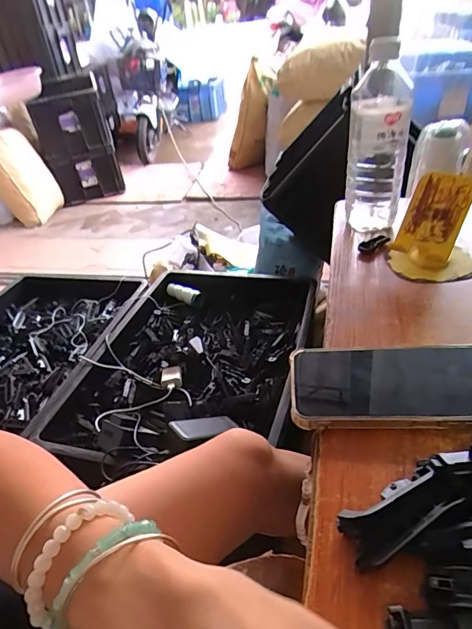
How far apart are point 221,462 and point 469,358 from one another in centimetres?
23.2

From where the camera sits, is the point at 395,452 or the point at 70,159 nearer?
the point at 395,452

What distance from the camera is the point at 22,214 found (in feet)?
7.819

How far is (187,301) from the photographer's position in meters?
1.080

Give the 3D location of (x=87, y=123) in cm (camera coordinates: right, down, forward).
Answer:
(-85.2, -109.1, 244.3)

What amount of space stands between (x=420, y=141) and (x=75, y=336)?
807mm

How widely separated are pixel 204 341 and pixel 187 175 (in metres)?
2.119

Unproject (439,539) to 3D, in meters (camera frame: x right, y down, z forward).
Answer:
(0.109, 0.120, 0.228)

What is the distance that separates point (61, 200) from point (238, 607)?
276.6 centimetres

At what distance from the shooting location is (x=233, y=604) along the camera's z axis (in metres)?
0.152

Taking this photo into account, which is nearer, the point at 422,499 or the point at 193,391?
the point at 422,499

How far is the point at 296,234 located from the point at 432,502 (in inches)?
34.24

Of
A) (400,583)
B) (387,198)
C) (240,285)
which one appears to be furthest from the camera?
(240,285)

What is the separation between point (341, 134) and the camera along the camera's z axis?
816 mm

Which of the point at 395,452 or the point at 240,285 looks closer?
the point at 395,452

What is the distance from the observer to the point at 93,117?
2483 millimetres

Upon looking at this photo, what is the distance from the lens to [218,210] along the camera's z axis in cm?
232.9

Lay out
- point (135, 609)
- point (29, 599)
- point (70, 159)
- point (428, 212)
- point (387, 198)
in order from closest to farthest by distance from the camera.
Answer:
1. point (135, 609)
2. point (29, 599)
3. point (428, 212)
4. point (387, 198)
5. point (70, 159)

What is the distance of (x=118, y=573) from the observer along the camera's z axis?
180 millimetres

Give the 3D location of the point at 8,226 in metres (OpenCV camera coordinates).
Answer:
(-1.320, -0.508, 2.447)

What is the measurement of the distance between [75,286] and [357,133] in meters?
0.899

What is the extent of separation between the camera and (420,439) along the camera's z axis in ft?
0.991

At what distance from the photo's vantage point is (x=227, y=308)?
110.4 centimetres
